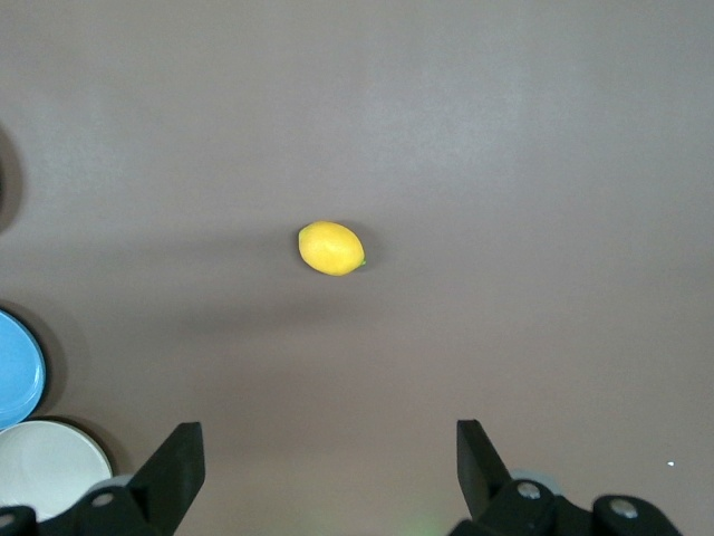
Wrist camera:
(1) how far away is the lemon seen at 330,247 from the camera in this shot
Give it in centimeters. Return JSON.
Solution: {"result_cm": 52.8}
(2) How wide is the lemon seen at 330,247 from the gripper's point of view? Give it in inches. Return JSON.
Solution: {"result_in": 3.2}
